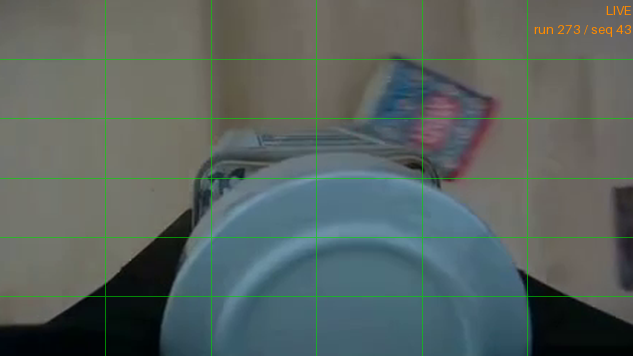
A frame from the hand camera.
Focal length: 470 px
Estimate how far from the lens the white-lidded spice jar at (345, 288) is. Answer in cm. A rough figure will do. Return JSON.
{"estimate_cm": 6}

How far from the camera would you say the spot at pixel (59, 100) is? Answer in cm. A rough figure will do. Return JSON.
{"estimate_cm": 37}

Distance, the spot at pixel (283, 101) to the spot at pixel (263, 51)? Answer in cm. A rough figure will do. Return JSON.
{"estimate_cm": 4}

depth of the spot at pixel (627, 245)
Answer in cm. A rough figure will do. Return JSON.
{"estimate_cm": 37}

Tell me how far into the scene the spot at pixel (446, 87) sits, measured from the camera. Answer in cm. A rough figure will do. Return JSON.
{"estimate_cm": 32}

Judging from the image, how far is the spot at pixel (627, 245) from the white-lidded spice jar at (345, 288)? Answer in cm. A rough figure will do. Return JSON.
{"estimate_cm": 39}

